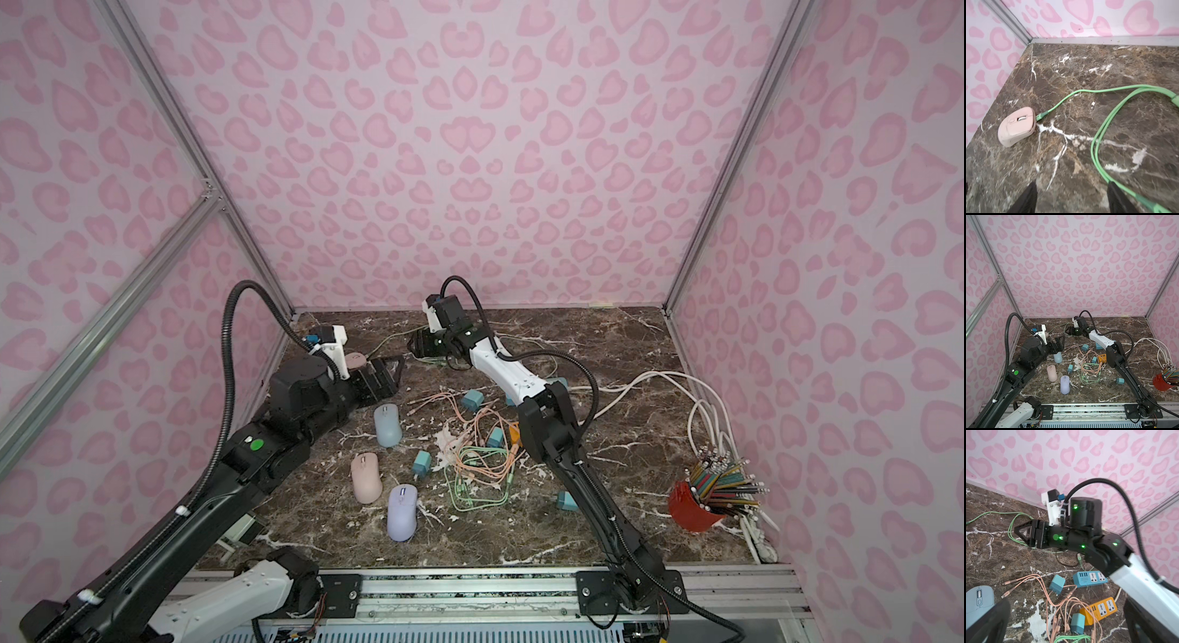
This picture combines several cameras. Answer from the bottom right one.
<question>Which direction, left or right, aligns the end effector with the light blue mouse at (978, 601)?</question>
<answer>left</answer>
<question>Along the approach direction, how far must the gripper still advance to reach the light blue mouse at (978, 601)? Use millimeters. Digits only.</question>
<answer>113</answer>
